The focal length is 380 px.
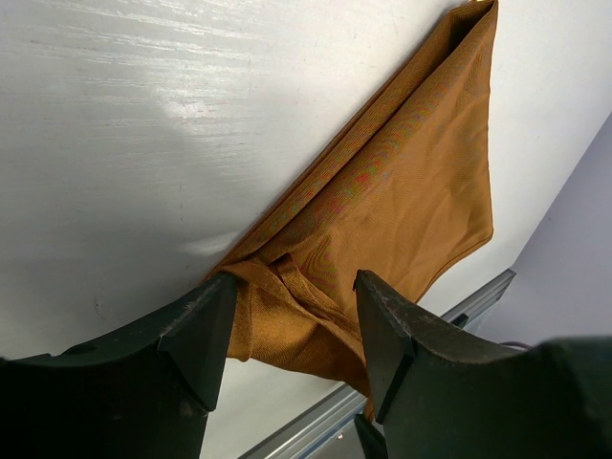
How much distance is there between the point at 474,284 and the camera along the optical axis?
53.8 cm

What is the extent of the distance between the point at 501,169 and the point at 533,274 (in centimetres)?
45.2

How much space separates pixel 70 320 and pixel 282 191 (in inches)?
3.34

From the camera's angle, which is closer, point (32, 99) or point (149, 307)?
point (32, 99)

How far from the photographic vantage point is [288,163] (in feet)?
0.468

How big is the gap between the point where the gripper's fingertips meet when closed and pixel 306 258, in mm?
27

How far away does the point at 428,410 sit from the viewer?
2.52 inches

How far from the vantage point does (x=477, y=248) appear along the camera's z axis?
0.356m

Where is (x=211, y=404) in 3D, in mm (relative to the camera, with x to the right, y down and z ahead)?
(-30, 53, 116)

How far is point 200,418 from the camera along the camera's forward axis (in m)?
0.104

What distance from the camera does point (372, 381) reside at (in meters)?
0.116

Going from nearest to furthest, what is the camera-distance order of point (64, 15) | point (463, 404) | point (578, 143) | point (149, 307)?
point (463, 404)
point (64, 15)
point (149, 307)
point (578, 143)

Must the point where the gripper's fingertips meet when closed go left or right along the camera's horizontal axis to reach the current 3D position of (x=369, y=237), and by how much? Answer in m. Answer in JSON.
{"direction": "right", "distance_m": 0.040}

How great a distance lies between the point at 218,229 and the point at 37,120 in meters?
0.066

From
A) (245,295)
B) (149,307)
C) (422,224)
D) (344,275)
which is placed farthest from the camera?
(422,224)

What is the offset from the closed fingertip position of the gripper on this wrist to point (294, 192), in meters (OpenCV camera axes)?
(0.000, -0.033, 0.004)

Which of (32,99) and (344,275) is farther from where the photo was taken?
(344,275)

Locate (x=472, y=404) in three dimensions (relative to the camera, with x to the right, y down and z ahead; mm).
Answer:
(23, 24, 53)

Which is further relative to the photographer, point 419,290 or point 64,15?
point 419,290

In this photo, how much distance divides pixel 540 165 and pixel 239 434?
41.5 cm

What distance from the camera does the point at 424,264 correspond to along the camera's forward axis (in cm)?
29.6

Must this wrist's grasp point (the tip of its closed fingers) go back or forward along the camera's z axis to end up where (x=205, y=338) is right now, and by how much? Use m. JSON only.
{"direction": "back", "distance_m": 0.041}

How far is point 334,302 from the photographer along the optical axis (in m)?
0.207

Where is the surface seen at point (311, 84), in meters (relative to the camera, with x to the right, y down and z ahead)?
(0.001, -0.052, 0.130)

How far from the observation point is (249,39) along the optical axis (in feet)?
0.346

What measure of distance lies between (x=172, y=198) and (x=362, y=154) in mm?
85
